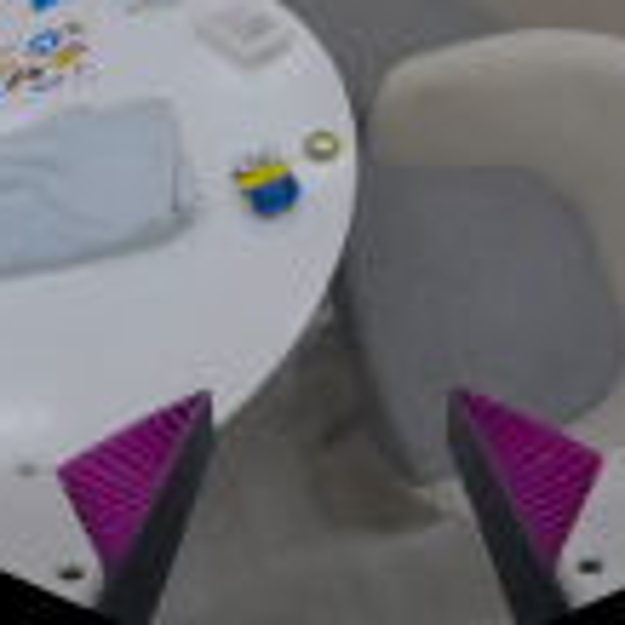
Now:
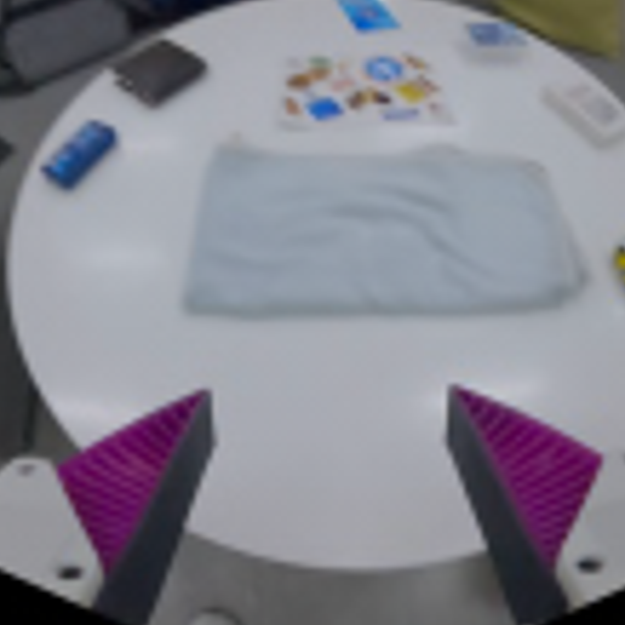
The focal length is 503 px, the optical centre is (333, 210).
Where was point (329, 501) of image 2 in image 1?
out of view
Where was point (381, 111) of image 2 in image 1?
[31, 86]
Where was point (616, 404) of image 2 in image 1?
[232, 336]
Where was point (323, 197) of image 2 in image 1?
out of view
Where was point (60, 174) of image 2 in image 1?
out of view
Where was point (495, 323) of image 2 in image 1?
[101, 269]
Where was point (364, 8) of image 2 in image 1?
out of view
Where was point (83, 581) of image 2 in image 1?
on the gripper
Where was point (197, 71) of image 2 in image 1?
out of view
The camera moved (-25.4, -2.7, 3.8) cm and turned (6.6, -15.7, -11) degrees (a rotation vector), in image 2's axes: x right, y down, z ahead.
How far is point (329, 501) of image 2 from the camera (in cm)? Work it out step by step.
In image 1: out of view, so can't triangulate
Depth by eye ≈ 33.4 cm
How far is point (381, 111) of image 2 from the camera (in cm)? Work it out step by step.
In image 1: (31, 86)
Lens distortion: too large to triangulate
Depth by eye ≈ 61.0 cm
